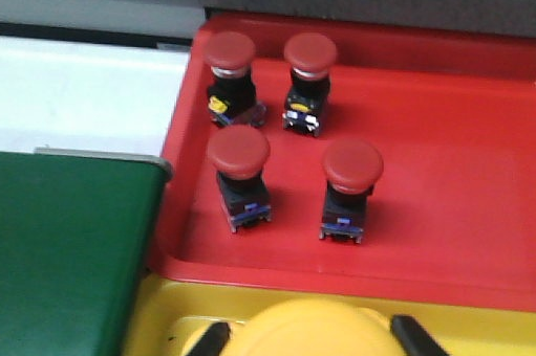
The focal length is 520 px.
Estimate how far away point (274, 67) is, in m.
0.460
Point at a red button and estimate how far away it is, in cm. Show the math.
Location: (239, 149)
Edges: (218, 170), (259, 130)
Apparent size = √((259 - 218)² + (170 - 130)²) = 57 px
Real size ≈ 3.6 cm
Distance from the camera = focal length × real size / apparent size = 520 × 3.6 / 57 = 32.8 cm
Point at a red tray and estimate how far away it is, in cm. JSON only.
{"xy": [497, 212], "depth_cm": 39.0}
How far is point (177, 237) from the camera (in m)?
0.352
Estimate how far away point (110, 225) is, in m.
0.289
